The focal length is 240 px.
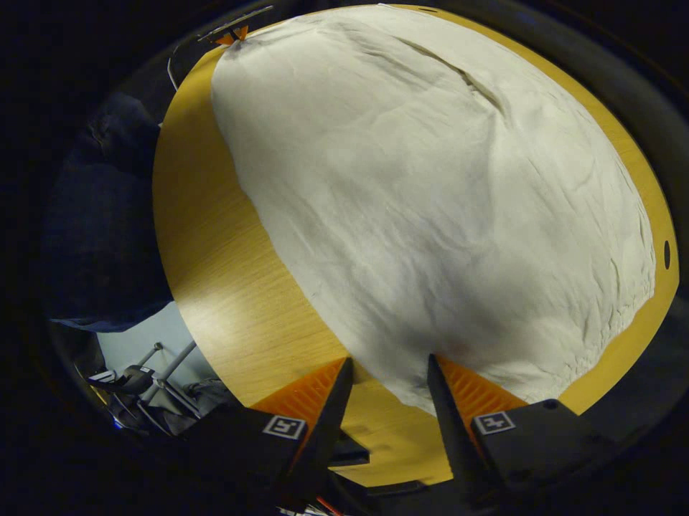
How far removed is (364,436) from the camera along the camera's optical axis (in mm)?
135

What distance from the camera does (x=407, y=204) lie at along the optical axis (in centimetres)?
11.8

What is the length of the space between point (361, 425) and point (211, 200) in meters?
0.223

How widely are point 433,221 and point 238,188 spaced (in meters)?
0.129

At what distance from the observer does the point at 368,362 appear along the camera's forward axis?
12.9 centimetres

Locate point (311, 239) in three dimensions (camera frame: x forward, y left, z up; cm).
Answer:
(13.3, 1.9, 1.2)

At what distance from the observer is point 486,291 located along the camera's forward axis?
0.359 ft

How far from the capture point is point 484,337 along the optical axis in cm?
11.0

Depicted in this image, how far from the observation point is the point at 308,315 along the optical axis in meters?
0.135

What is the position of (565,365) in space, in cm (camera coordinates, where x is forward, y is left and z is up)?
(9.0, -15.8, -9.3)

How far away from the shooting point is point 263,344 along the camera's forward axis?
143 millimetres

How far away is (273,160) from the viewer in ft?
0.435

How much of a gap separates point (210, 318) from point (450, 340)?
17.0cm

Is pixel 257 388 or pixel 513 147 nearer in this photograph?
pixel 513 147

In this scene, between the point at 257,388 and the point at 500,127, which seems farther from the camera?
the point at 257,388

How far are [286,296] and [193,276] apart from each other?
86 mm

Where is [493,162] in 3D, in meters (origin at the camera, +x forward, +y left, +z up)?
(0.103, -0.084, 0.066)

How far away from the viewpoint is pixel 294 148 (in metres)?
0.129

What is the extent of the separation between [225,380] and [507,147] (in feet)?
0.969

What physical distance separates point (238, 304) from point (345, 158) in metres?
0.127
